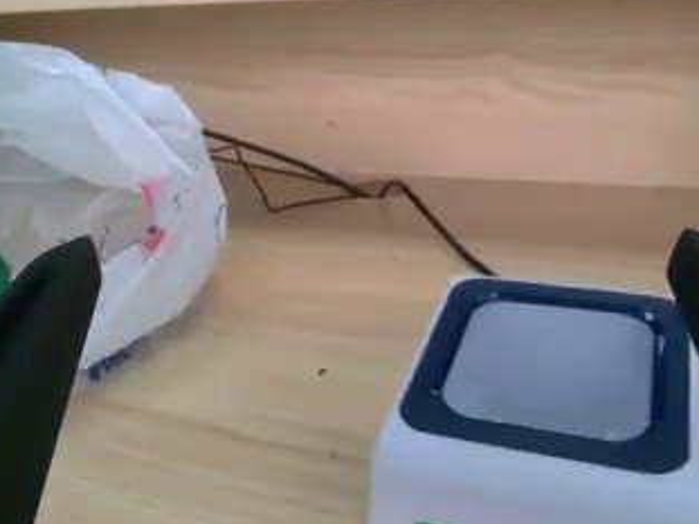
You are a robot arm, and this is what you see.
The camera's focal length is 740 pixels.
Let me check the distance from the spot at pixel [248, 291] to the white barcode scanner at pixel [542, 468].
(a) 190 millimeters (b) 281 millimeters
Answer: b
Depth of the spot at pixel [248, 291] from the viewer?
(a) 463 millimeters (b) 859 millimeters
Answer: a
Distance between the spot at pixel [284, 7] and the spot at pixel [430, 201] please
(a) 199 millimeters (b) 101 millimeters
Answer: a
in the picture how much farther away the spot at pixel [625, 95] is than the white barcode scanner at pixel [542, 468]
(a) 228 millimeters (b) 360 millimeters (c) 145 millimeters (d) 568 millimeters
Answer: b
